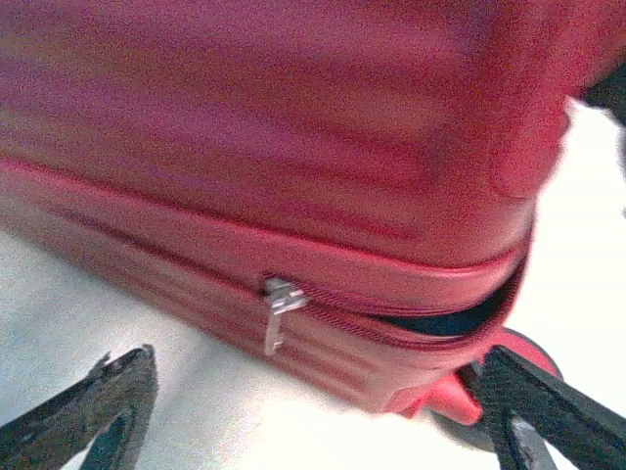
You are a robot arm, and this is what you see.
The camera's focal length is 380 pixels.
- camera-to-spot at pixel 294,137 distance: 105 mm
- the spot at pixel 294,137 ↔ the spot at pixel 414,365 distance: 95 mm
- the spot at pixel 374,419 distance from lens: 232 mm
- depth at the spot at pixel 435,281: 114 mm
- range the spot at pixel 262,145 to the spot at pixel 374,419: 191 mm
